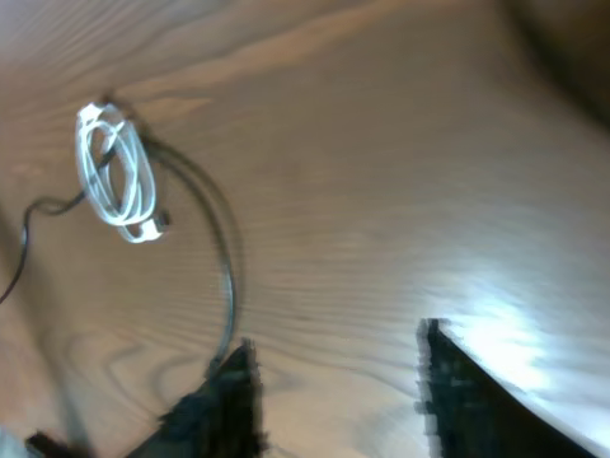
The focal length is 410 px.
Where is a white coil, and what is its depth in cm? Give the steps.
Location: (126, 211)
Edge pixels: (101, 107), (130, 242)
Span in pixels = sqrt((130 - 101)^2 + (242 - 107)^2) = 138 px
True span: about 11.2 cm
Distance = focal length * true span / span in pixels = 410 * 11.2 / 138 = 33.3 cm
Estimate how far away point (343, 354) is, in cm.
23.1
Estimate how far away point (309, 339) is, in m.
0.245
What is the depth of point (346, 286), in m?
0.220
